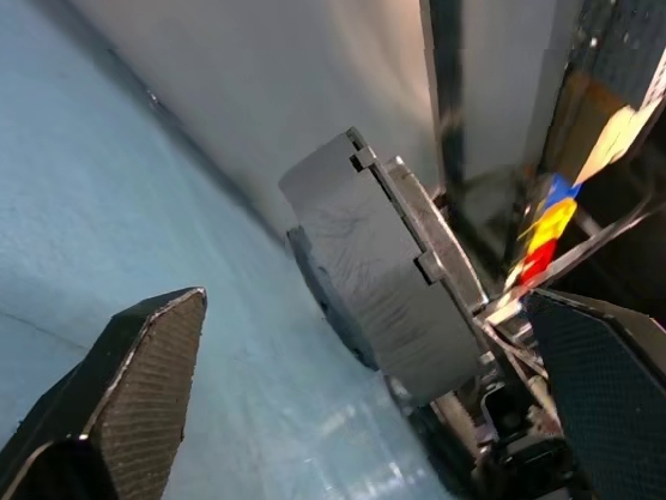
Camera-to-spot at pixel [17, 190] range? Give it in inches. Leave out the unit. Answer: 7.7
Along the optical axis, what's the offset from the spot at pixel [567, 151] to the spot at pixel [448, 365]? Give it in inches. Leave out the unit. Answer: -28.1
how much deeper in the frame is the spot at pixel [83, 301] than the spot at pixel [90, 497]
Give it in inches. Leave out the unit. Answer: 5.2
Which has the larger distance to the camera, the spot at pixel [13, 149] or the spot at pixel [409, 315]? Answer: spot at pixel [13, 149]
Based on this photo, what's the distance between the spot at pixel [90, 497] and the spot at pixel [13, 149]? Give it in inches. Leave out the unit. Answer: 8.3
